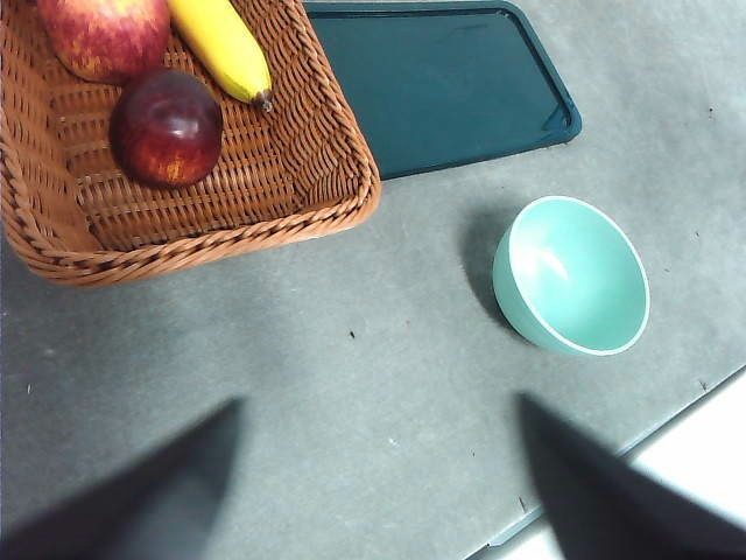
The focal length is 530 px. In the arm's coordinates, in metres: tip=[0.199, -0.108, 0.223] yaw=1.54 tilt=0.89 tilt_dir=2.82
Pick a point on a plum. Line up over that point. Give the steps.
Plum: at (167, 130)
Spot straight below the gripper: (261, 494)
Gap right in the picture ≈ -0.078 m
Gap up in the picture ≈ 0.170 m
Picture right, in the arm's axes = (cos(yaw), sin(yaw)) = (cos(1.54), sin(1.54)) = (0.031, 1.000)
Picture up, in the arm's axes = (-sin(yaw), cos(yaw)) = (-1.000, 0.031)
Move = gap right × picture right + gap up × picture up = -0.078 × (0.031, 1.000) + 0.170 × (-1.000, 0.031) = (-0.172, -0.073) m
New position = tip + move = (0.199, -0.108) + (-0.172, -0.073) = (0.027, -0.181) m
Length of the move = √((-0.172)² + (-0.073)²) = 0.187 m
Lined up to begin with (within 0.02 m)? 0.187 ≥ 0.02, so no
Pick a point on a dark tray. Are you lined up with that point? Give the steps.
Dark tray: at (443, 95)
Spot straight below the gripper: (261, 494)
Gap right in the picture ≈ 0.121 m
Gap up in the picture ≈ 0.327 m
Picture right, in the arm's axes = (cos(yaw), sin(yaw)) = (cos(1.54), sin(1.54)) = (0.031, 1.000)
Picture up, in the arm's axes = (-sin(yaw), cos(yaw)) = (-1.000, 0.031)
Move = gap right × picture right + gap up × picture up = 0.121 × (0.031, 1.000) + 0.327 × (-1.000, 0.031) = (-0.323, 0.131) m
New position = tip + move = (0.199, -0.108) + (-0.323, 0.131) = (-0.124, 0.023) m
Length of the move = √((-0.323)² + 0.131²) = 0.349 m
Lined up (within 0.02 m)? 0.349 ≥ 0.02, so no
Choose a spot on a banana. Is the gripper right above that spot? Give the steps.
Banana: at (224, 49)
Spot straight below the gripper: (261, 494)
Gap right in the picture ≈ -0.059 m
Gap up in the picture ≈ 0.253 m
Picture right, in the arm's axes = (cos(yaw), sin(yaw)) = (cos(1.54), sin(1.54)) = (0.031, 1.000)
Picture up, in the arm's axes = (-sin(yaw), cos(yaw)) = (-1.000, 0.031)
Move = gap right × picture right + gap up × picture up = -0.059 × (0.031, 1.000) + 0.253 × (-1.000, 0.031) = (-0.255, -0.051) m
New position = tip + move = (0.199, -0.108) + (-0.255, -0.051) = (-0.056, -0.159) m
Length of the move = √((-0.255)² + (-0.051)²) = 0.260 m
Lined up (within 0.02 m)? 0.260 ≥ 0.02, so no
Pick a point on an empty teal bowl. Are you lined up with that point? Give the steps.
Empty teal bowl: at (571, 274)
Spot straight below the gripper: (261, 494)
Gap right in the picture ≈ 0.235 m
Gap up in the picture ≈ 0.175 m
Picture right, in the arm's axes = (cos(yaw), sin(yaw)) = (cos(1.54), sin(1.54)) = (0.031, 1.000)
Picture up, in the arm's axes = (-sin(yaw), cos(yaw)) = (-1.000, 0.031)
Move = gap right × picture right + gap up × picture up = 0.235 × (0.031, 1.000) + 0.175 × (-1.000, 0.031) = (-0.168, 0.240) m
New position = tip + move = (0.199, -0.108) + (-0.168, 0.240) = (0.031, 0.132) m
Length of the move = √((-0.168)² + 0.240²) = 0.293 m
Lined up (within 0.02 m)? 0.293 ≥ 0.02, so no
